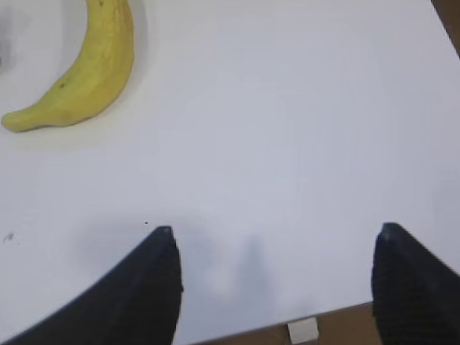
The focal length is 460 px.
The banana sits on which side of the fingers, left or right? left
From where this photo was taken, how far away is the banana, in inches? 13.7
